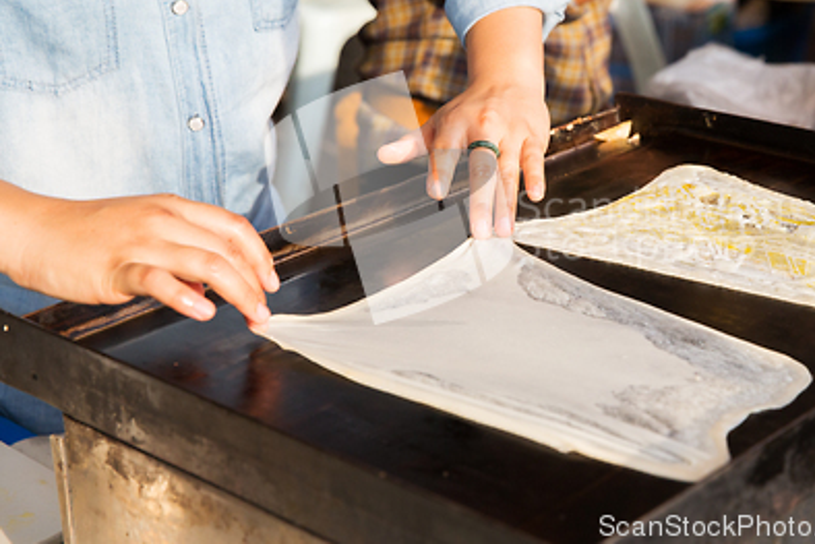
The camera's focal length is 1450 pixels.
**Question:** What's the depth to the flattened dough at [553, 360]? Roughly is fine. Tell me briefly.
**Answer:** The range from the camera to the flattened dough at [553, 360] is 1.00 m.

